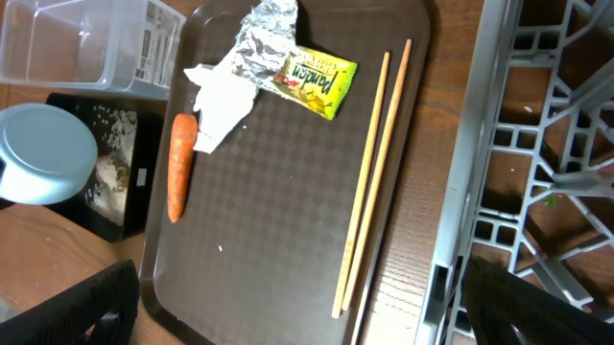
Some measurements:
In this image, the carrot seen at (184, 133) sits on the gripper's left.
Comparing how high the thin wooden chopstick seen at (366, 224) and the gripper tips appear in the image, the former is higher.
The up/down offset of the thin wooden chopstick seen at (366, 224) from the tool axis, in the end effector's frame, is 8.3 centimetres down.
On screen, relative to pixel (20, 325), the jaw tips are higher.
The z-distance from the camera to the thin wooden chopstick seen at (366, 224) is 26.9 centimetres.
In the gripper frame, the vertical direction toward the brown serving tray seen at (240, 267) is down.
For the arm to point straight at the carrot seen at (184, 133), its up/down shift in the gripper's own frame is 4.1 centimetres down.
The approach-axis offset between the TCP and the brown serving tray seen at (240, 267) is 19.5 centimetres.
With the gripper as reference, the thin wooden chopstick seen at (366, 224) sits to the right.
